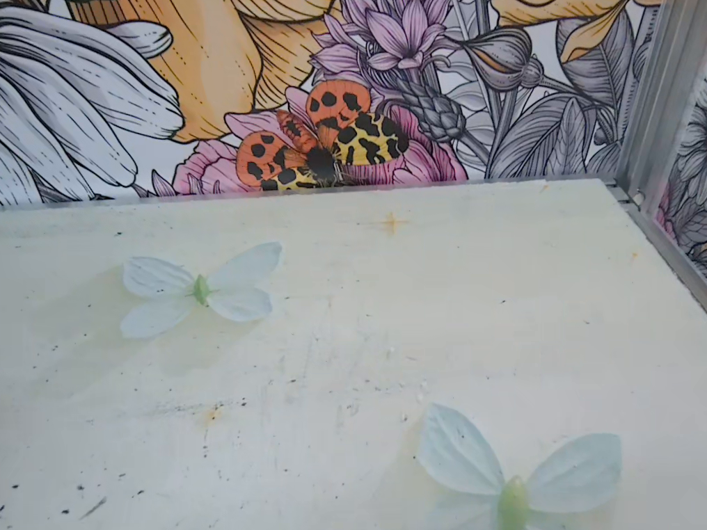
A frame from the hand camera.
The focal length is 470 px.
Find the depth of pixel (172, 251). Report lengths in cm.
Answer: ~37.8cm
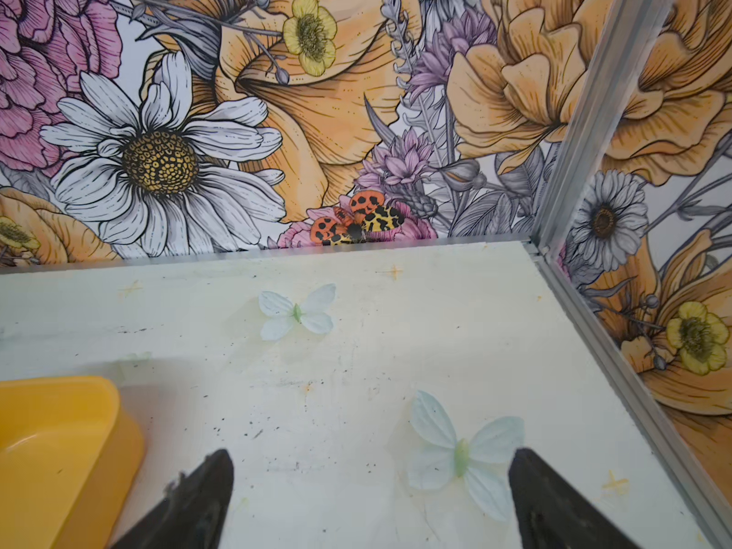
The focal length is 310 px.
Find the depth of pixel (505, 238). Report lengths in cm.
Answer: ~48.2cm
